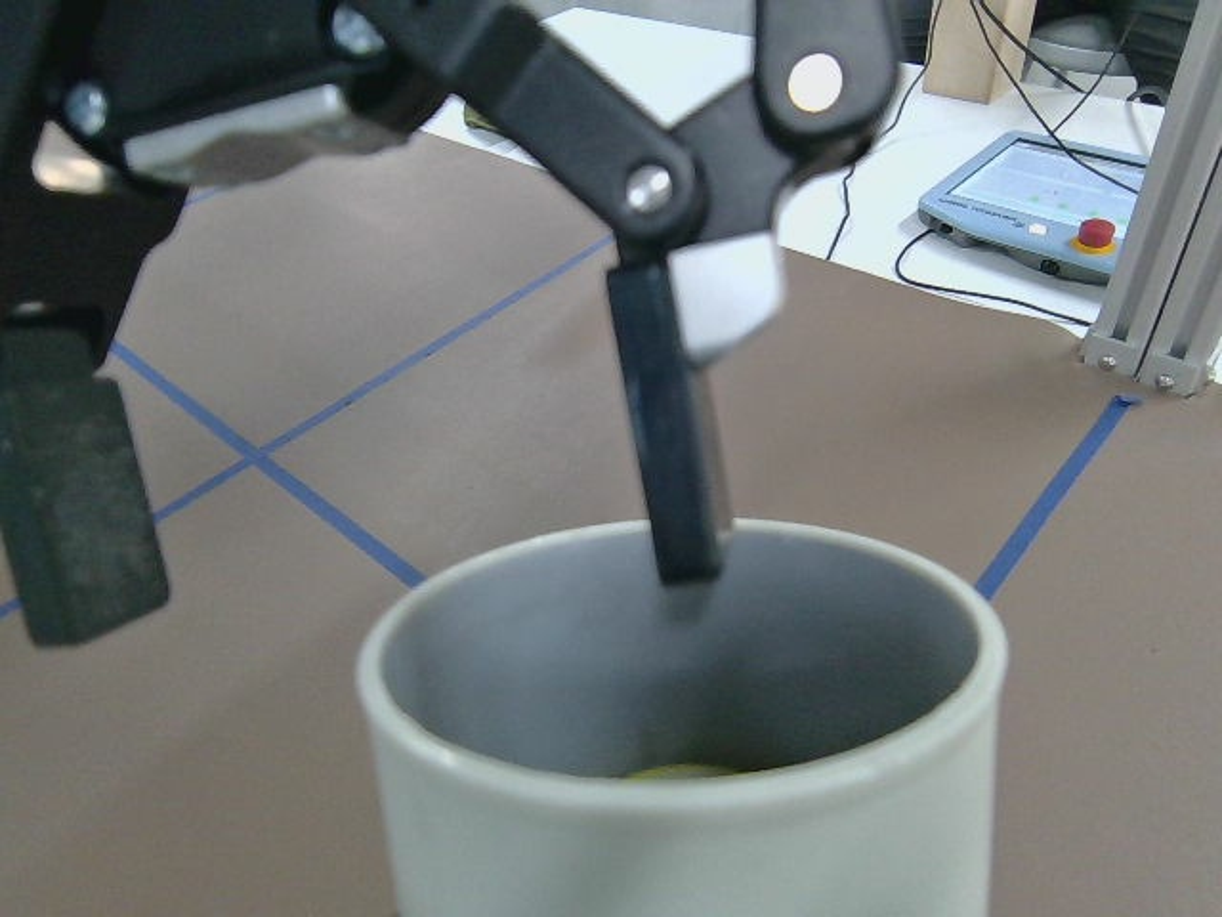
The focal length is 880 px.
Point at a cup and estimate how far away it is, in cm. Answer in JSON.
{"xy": [829, 673], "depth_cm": 15.1}
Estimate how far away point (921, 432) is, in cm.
52.1
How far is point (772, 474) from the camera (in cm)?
50.6
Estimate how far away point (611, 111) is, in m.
0.118
